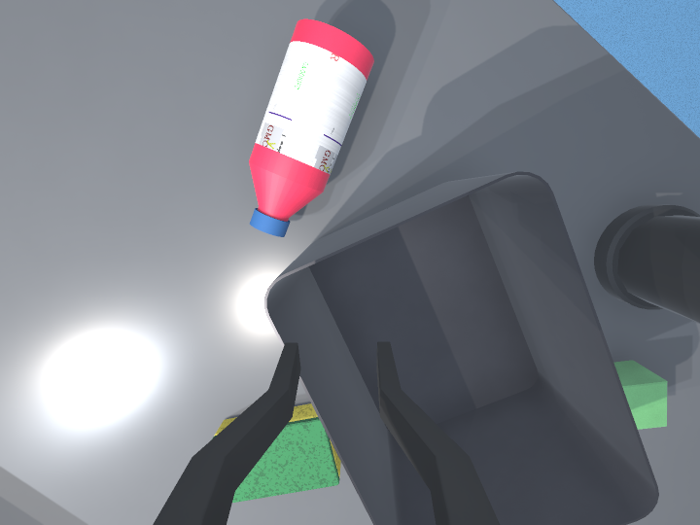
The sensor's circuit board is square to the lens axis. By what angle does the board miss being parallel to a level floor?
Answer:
11 deg
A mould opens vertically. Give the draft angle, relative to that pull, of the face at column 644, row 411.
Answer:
90 deg
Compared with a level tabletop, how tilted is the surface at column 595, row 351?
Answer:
90 deg
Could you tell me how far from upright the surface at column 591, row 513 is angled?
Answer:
0 deg
